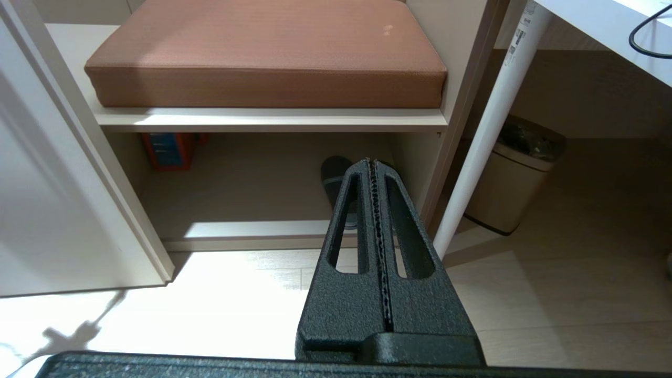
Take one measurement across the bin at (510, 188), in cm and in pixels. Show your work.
Real span ≈ 32.8 cm
Edge pixels: (492, 230), (539, 125)
Apparent span = sqrt((539 - 492)^2 + (230 - 125)^2) = 115 px
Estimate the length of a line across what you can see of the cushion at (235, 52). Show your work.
Real span ≈ 66.7 cm
Edge pixels: (94, 52), (437, 54)
Apparent span = sqrt((437 - 94)^2 + (54 - 52)^2) = 343 px
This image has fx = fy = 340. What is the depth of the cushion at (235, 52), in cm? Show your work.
Distance from the camera = focal length * real span / apparent span = 340 * 66.7 / 343 = 66.1 cm
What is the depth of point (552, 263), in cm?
94.8
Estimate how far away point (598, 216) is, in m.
1.075
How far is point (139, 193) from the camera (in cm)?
97.5
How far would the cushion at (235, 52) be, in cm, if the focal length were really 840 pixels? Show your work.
Distance from the camera = focal length * real span / apparent span = 840 * 66.7 / 343 = 163.3 cm
